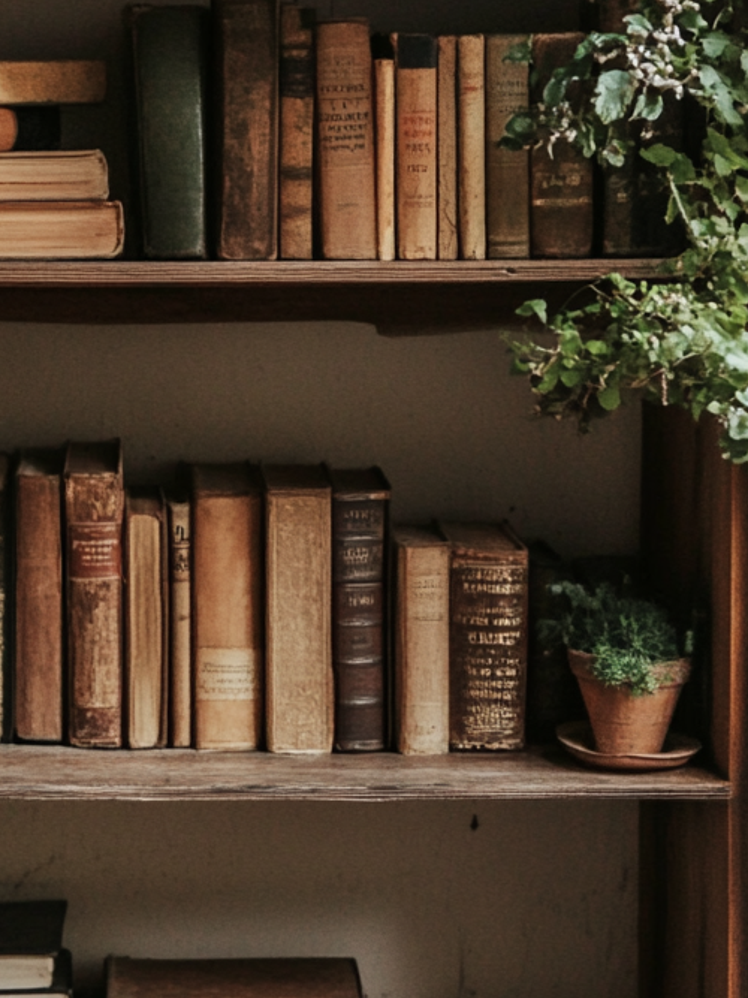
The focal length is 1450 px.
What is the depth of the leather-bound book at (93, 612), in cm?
147.6
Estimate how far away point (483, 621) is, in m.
1.480
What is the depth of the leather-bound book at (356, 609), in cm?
148.4
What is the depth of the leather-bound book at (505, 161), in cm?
144.1
